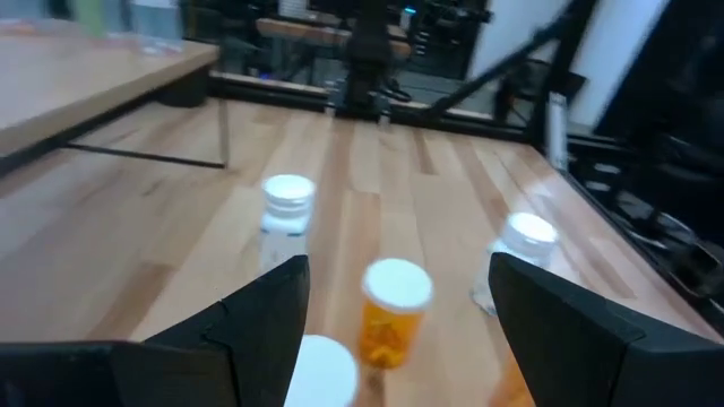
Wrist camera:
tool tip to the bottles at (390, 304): 11.6 cm
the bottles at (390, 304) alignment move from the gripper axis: right by 0.5 cm, then down by 7.4 cm
